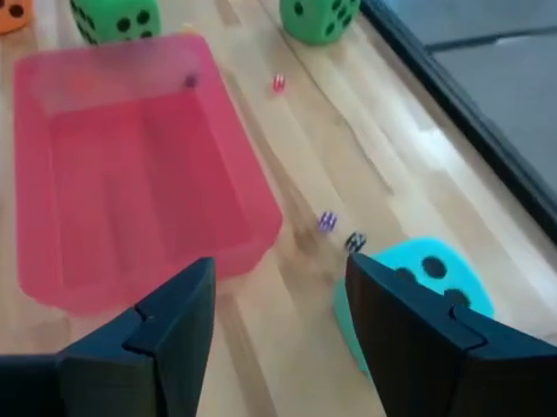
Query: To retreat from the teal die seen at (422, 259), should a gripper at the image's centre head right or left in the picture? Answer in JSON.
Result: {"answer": "left"}
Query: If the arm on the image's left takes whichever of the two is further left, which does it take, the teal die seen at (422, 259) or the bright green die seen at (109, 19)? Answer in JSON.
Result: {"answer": "the bright green die"}
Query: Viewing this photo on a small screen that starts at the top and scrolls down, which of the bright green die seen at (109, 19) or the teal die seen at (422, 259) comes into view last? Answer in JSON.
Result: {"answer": "the teal die"}
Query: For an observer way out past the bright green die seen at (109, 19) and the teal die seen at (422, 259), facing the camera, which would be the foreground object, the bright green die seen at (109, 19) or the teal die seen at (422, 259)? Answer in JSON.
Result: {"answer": "the bright green die"}
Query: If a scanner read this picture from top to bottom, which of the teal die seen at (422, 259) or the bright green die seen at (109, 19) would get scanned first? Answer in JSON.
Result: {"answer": "the bright green die"}
